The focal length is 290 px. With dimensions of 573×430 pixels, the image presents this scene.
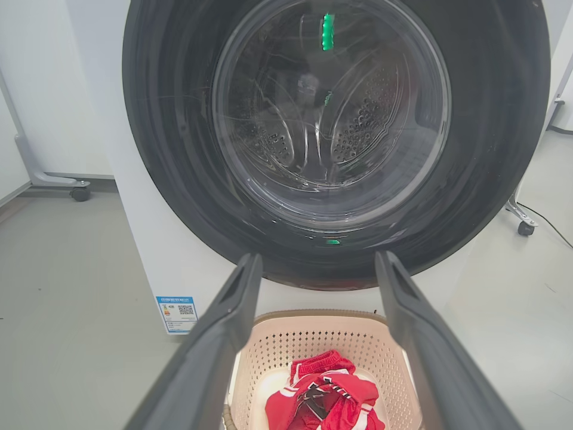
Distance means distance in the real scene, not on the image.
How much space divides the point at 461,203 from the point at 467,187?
0.022 meters

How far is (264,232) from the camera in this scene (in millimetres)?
446

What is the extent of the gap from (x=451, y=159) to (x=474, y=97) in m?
0.073

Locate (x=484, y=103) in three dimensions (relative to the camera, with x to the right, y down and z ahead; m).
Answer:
(0.219, -0.124, 0.304)

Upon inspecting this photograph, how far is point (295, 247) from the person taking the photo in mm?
447

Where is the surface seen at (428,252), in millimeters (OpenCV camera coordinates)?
(196, 52, 382)

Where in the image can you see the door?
(171, 149)

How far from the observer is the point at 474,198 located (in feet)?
1.125

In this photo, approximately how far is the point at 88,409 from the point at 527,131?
69.1 cm

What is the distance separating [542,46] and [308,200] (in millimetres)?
324

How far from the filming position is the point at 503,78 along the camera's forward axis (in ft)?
0.928

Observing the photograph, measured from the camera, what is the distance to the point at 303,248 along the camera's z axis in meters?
0.446

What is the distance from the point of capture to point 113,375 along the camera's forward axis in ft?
1.586

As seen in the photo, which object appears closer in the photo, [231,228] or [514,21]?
[514,21]

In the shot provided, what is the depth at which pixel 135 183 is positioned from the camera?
1.436ft

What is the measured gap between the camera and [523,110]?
283 mm

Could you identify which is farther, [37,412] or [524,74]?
[37,412]
